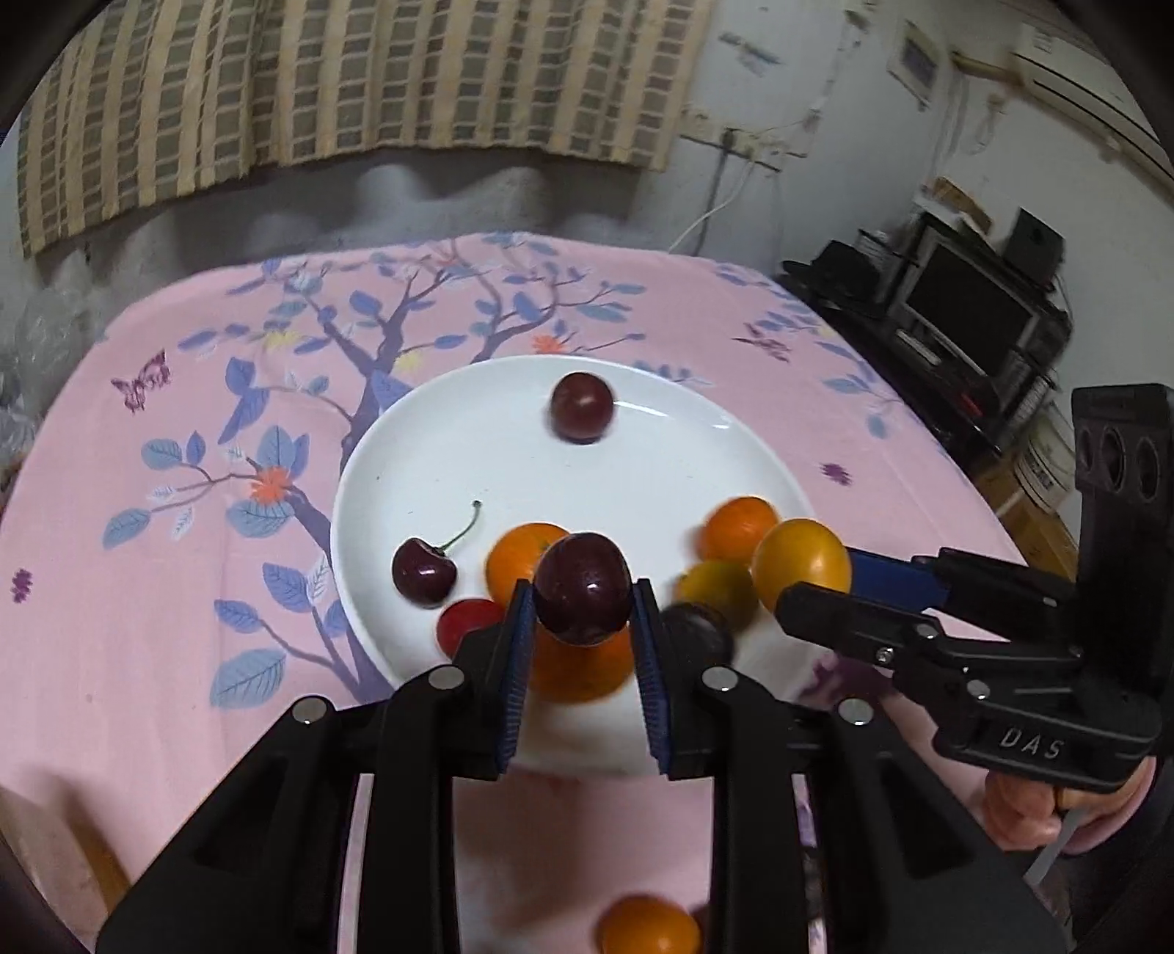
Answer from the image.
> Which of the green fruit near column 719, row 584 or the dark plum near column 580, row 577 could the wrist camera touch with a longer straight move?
The green fruit.
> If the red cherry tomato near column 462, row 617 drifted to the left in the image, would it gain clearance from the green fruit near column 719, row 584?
Yes.
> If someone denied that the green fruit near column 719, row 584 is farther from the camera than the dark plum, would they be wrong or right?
Wrong.
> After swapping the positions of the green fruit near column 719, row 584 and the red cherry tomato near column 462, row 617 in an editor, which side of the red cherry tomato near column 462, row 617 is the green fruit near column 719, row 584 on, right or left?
Left.
